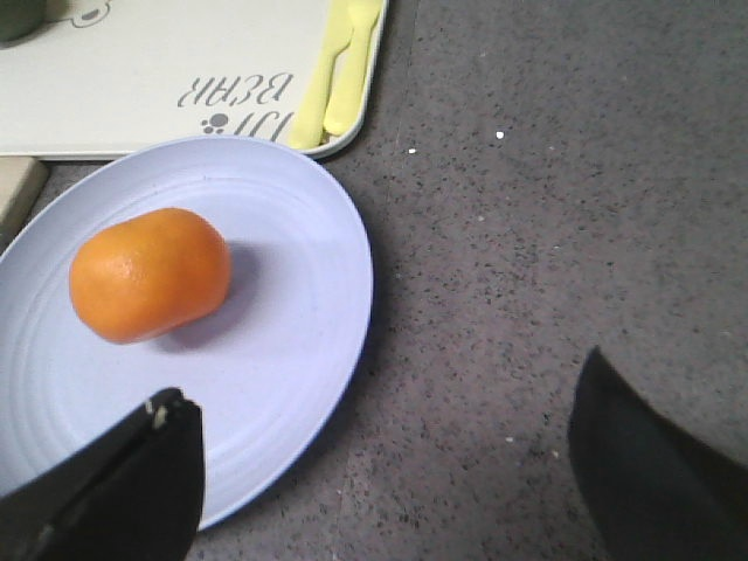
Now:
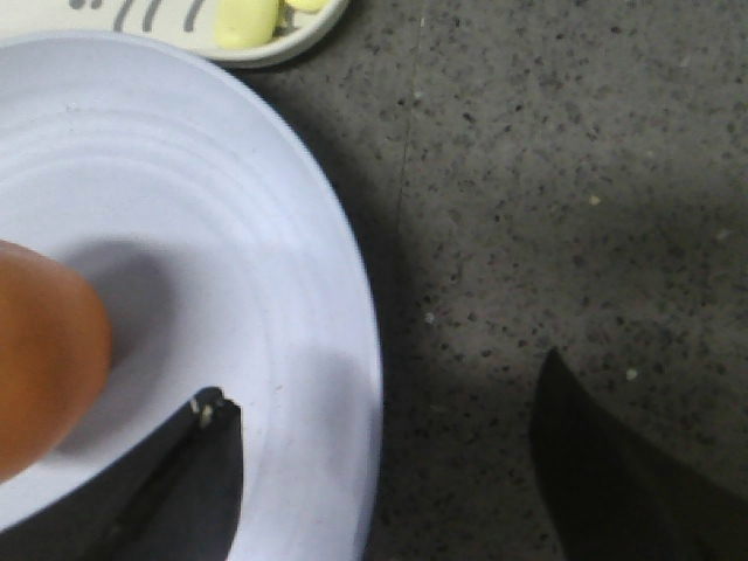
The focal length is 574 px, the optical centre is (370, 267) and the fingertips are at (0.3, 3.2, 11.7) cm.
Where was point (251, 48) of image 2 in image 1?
[309, 149]
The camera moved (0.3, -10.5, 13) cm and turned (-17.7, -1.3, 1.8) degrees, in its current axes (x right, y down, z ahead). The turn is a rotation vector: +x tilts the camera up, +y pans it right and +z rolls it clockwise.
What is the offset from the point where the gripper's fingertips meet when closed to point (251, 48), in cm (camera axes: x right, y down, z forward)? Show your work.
In image 1: (309, 149)
Lens distortion: small
Without the rotation = (309, 149) rotated by (17.7, 1.3, -1.8) degrees = (308, -53)
Disparity in y = -53 - 48 = -101 px
Pixels from centre = -53 - 267 = -320 px
Depth = (focal length · move down - pixels from centre · move ahead) / disparity = (574 · (-10.5) - (-320) · 13) / (-101) = (-6027 - (-4160)) / (-101) = -1867 / (-101) = 18.5 cm
Right of the camera = (x - centre x) · depth / focal length = (251 - 370) · 18.5 / 574 = -3.8 cm
Down from the camera = (y - centre y) · depth / focal length = (48 - 267) · 18.5 / 574 = -7.1 cm
Offset = (right, down, depth) - fingertips = (-3.8, -7.1, 18.5) - (0.3, 3.2, 11.7) = (-4.1, -10.3, 6.8) cm
Is that point where the fingertips would close? no
